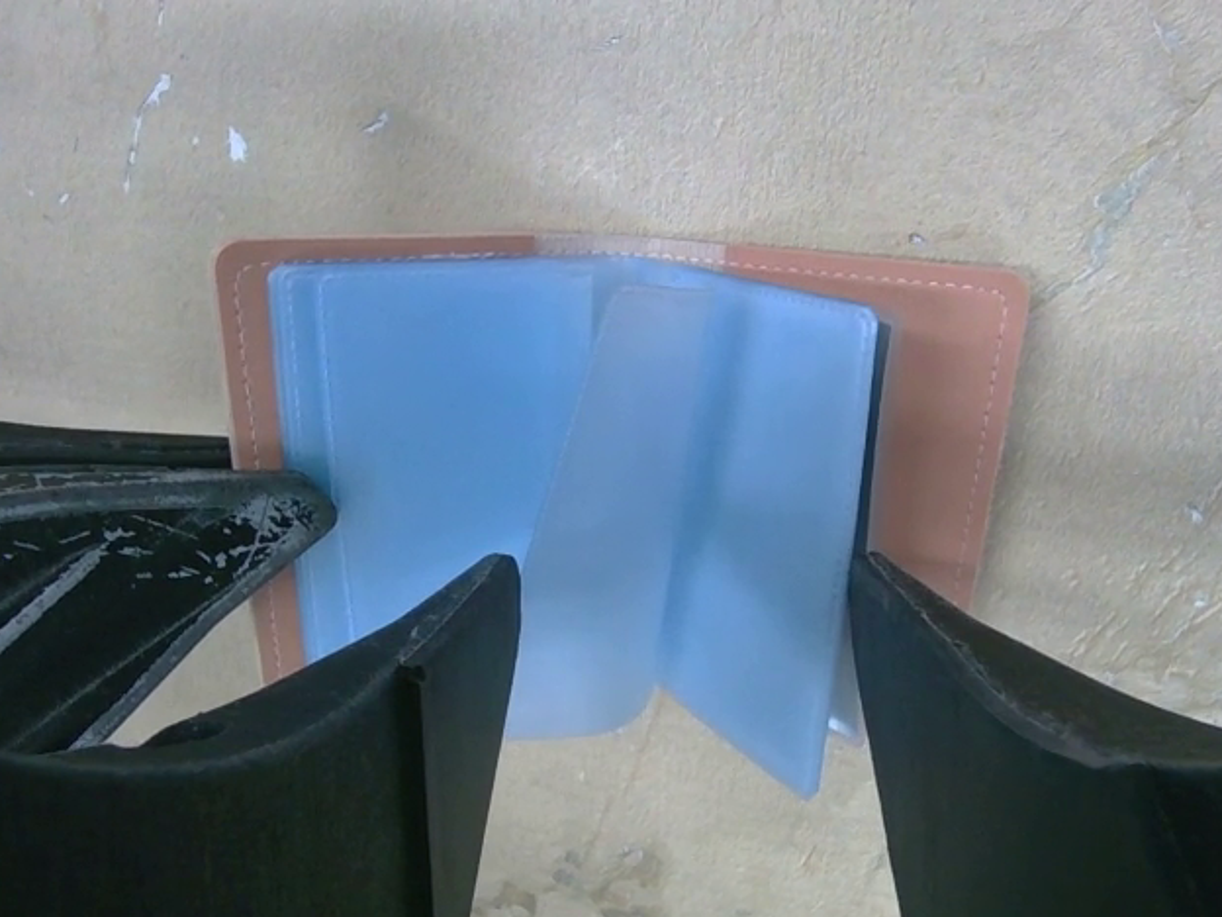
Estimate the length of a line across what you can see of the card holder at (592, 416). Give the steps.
Physical size ≈ 9.6 cm
Opposite edges: (329, 494), (854, 536)
Size in the image = √((854 - 329)² + (536 - 494)²) = 527 px
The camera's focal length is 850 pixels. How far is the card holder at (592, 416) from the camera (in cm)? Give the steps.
Distance = focal length · physical size / size in the image = 850 · 9.6 / 527 = 15.5 cm
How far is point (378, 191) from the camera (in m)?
0.19
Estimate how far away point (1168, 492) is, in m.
0.17
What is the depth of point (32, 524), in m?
0.13
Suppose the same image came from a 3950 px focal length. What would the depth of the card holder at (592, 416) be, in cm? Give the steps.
Distance = focal length · physical size / size in the image = 3950 · 9.6 / 527 = 72.0 cm
